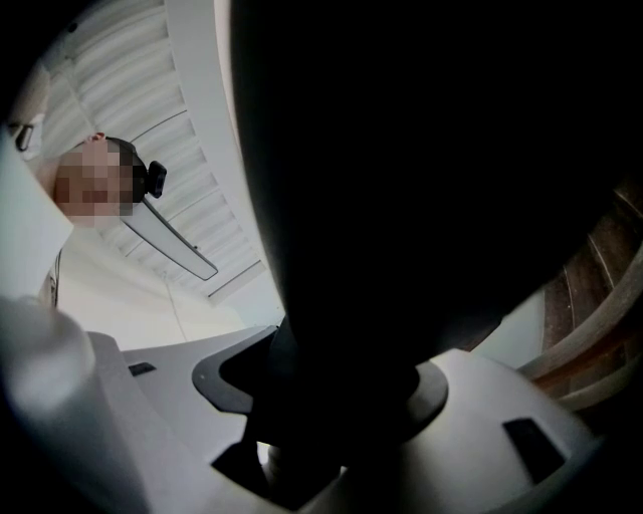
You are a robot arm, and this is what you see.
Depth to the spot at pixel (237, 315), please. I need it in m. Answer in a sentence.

It's 3.00 m away.

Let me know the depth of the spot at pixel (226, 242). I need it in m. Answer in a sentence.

The depth is 1.72 m.

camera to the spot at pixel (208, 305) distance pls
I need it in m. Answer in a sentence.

I'd estimate 2.05 m.

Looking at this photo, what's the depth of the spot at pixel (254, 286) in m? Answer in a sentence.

It's 2.85 m away.

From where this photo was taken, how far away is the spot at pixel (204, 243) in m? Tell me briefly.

Around 1.48 m.

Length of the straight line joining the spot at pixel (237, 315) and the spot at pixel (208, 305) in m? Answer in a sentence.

I get 1.09 m.

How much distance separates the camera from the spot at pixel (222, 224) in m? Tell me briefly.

1.50 m.

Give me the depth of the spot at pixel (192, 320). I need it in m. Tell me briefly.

Around 1.40 m.

